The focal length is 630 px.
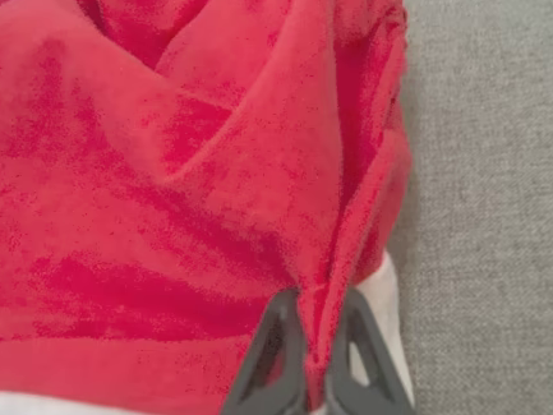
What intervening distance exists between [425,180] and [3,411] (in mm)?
110

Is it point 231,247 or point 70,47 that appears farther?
point 70,47

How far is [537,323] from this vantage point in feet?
0.397

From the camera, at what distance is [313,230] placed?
0.387 ft

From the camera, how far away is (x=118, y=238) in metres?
0.137

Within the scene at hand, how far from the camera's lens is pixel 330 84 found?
138 mm

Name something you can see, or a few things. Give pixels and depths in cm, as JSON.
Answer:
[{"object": "garment", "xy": [56, 202], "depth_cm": 14.5}]

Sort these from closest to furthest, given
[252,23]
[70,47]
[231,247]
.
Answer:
[231,247] < [70,47] < [252,23]

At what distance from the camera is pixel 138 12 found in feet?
0.700

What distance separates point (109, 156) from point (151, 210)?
17 millimetres

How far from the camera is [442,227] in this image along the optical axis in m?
0.147

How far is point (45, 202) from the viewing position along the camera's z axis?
14.6 centimetres

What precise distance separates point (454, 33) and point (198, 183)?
125 mm

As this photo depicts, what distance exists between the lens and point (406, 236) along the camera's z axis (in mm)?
148

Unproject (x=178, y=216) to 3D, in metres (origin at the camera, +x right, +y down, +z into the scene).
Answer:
(-0.020, 0.002, 0.133)

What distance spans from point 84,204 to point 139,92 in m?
0.027

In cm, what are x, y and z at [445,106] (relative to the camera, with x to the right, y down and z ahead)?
(4.9, -2.9, 18.1)
